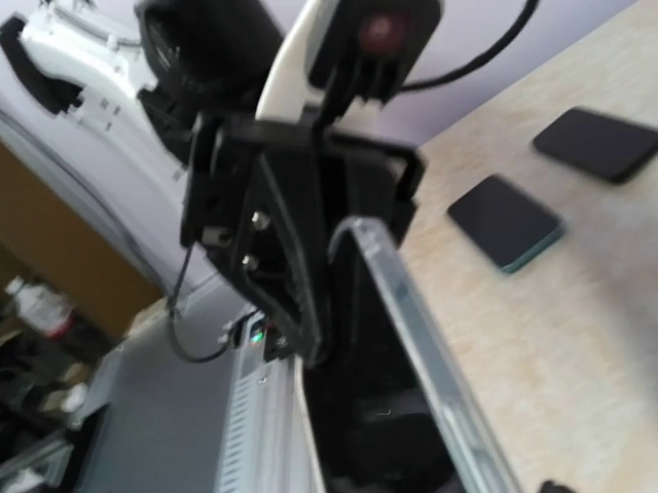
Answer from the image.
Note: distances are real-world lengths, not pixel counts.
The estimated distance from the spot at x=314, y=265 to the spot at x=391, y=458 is 70 millimetres.
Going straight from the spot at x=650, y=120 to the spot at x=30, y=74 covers 586 millimetres.
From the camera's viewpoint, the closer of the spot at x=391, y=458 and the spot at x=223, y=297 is the spot at x=391, y=458.
